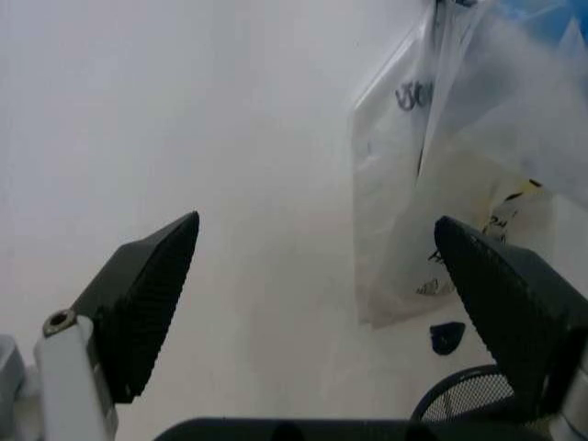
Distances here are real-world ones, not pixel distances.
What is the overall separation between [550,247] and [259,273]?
497 mm

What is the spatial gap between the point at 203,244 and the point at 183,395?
0.615 ft

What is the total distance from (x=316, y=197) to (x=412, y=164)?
0.469 feet

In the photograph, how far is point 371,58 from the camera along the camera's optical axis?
16.19 inches

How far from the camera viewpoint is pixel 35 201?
1.261ft

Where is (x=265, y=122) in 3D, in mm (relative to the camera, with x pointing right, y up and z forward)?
(-35, 103, 408)

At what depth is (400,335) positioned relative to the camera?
500mm

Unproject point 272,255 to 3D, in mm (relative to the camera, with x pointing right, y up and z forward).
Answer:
(-28, -36, 443)

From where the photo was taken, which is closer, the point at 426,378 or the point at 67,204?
the point at 67,204

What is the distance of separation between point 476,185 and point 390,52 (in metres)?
0.196

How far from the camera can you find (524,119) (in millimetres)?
353

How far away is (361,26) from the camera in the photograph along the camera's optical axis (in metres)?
0.402

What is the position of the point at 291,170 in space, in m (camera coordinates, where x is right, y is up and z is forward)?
(0.000, 0.056, 0.424)

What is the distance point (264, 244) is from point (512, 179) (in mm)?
377

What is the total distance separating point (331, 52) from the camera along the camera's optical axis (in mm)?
403

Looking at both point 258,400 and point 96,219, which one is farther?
point 258,400

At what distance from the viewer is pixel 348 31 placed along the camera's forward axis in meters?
0.401

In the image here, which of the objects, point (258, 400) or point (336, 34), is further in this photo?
point (258, 400)

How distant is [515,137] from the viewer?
1.196 feet

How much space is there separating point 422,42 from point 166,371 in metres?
0.512

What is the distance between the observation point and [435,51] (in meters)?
0.412
